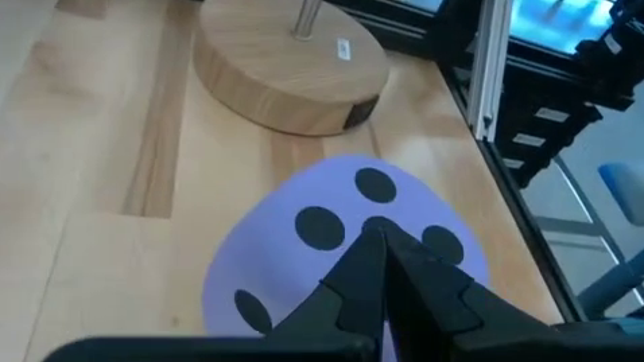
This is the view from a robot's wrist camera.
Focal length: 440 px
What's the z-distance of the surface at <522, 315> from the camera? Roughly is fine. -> Roughly 0.06 meters
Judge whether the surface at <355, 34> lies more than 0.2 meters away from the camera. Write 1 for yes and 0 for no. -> 1
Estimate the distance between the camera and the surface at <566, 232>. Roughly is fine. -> Roughly 1.74 meters
